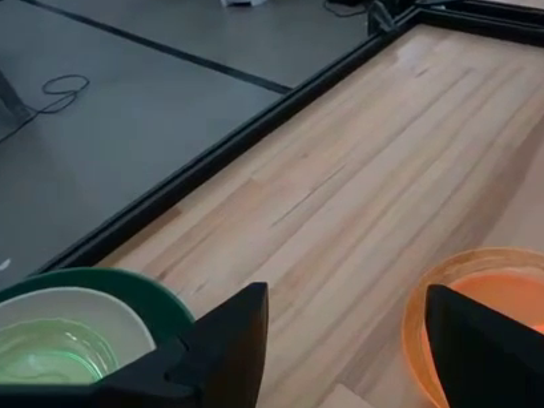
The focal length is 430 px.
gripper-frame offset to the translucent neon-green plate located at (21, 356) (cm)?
Move the gripper 20.9 cm left, 12.0 cm down and 14.5 cm forward.

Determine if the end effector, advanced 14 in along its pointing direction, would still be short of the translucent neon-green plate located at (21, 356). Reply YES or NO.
NO

